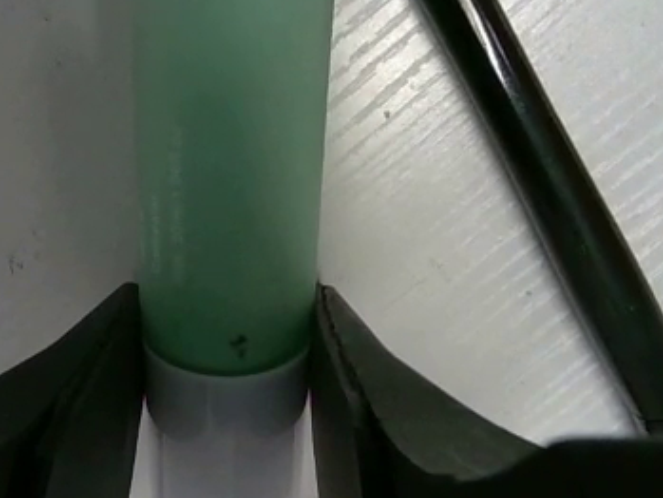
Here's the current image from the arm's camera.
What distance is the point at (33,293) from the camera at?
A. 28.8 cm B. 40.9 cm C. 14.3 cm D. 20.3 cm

C.

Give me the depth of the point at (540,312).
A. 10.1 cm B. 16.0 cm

B.

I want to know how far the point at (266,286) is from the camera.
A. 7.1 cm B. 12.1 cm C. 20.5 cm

B.

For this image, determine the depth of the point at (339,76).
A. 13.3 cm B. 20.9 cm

A.

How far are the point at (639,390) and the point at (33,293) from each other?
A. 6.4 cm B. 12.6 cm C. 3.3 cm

B.

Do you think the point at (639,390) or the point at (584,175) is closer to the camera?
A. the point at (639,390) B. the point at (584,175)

B.

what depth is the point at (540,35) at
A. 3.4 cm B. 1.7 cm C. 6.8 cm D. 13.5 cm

D.

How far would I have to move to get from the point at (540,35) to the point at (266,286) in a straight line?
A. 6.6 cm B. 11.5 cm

A.

